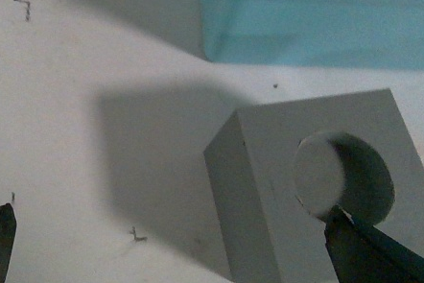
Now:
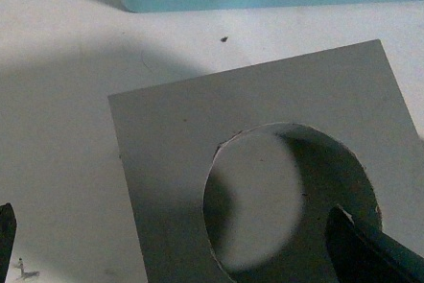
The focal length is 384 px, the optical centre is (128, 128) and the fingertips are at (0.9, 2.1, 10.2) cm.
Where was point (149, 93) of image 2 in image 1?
[259, 110]
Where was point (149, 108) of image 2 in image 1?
[259, 118]
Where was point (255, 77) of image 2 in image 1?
[320, 103]
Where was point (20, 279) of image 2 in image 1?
[133, 242]
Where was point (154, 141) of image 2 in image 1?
[264, 136]
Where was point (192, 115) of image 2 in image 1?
[285, 122]
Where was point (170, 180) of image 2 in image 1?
[273, 159]
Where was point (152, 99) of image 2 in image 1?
[261, 113]
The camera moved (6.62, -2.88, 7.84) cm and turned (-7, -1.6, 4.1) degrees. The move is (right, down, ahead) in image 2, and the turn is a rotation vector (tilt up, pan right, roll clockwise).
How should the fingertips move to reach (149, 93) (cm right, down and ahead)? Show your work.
In image 1: (259, 110)
Lens distortion: small
Corrected for the turn = (259, 110) rotated by (7, 1.6, -4.1) degrees = (270, 52)
Parallax in x = 270 − 149 = 121 px
Pixels from centre = 270 − 128 = 142 px
Depth = (focal length × move right − pixels from centre × move ahead) / parallax = (384 × 6.62 − 142 × 7.84) / 121 = (2542.08 − 1113.28) / 121 = 1428.8 / 121 = 11.8 cm
Right of the camera = (x − centre x) × depth / focal length = (149 − 128) × 11.8 / 384 = 0.6 cm
Down from the camera = (y − centre y) × depth / focal length = (93 − 128) × 11.8 / 384 = -1.1 cm
Offset = (right, down, depth) − fingertips = (0.6, -1.1, 11.8) − (0.9, 2.1, 10.2) = (-0.3, -3.2, 1.6) cm
Between the fingers? no
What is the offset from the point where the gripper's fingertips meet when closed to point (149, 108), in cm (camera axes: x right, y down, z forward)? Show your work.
In image 1: (259, 118)
Lens distortion: small
Corrected for the turn = (259, 118) rotated by (7, 1.6, -4.1) degrees = (270, 60)
Parallax in x = 270 − 149 = 121 px
Pixels from centre = 270 − 128 = 142 px
Depth = (focal length × move right − pixels from centre × move ahead) / parallax = (384 × 6.62 − 142 × 7.84) / 121 = (2542.08 − 1113.28) / 121 = 1428.8 / 121 = 11.8 cm
Right of the camera = (x − centre x) × depth / focal length = (149 − 128) × 11.8 / 384 = 0.6 cm
Down from the camera = (y − centre y) × depth / focal length = (108 − 128) × 11.8 / 384 = -0.6 cm
Offset = (right, down, depth) − fingertips = (0.6, -0.6, 11.8) − (0.9, 2.1, 10.2) = (-0.3, -2.7, 1.6) cm
Between the fingers? no
